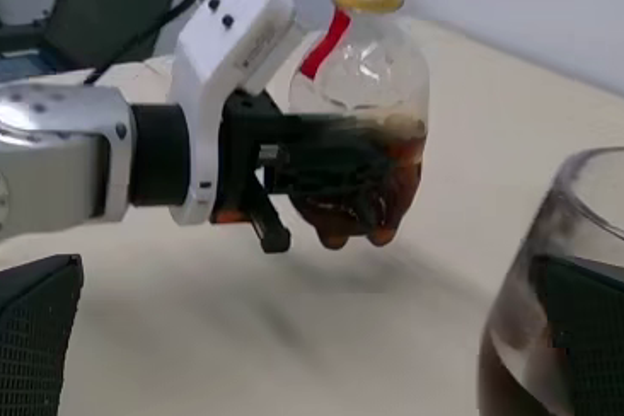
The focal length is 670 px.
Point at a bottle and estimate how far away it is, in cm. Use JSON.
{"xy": [367, 70], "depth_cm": 31.4}
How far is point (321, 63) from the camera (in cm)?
31.9
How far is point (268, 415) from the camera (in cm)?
30.4
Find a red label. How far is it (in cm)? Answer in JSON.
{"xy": [340, 23], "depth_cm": 31.3}
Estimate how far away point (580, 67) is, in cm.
69.0
